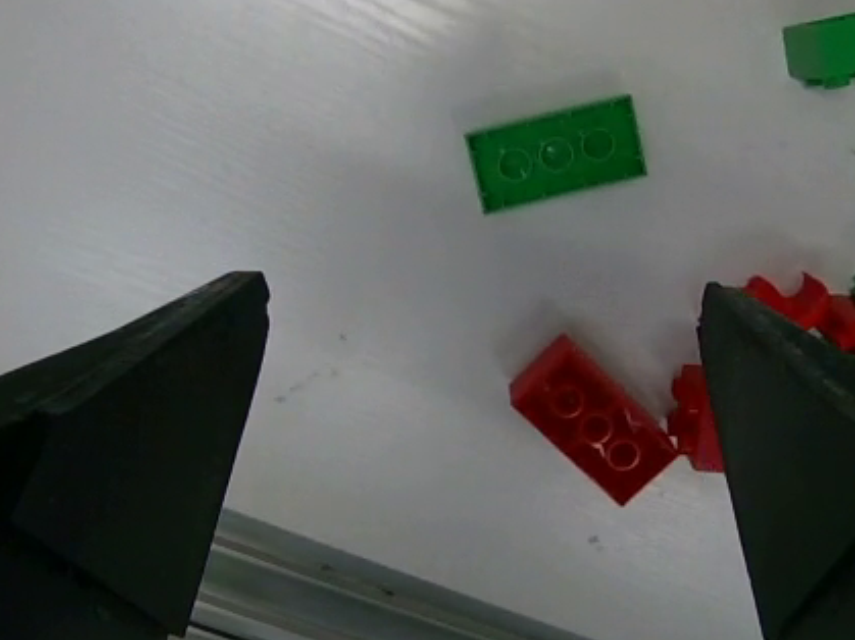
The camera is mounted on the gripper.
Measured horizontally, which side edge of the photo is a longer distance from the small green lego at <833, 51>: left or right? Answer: left
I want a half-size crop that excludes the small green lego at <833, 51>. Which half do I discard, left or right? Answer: right
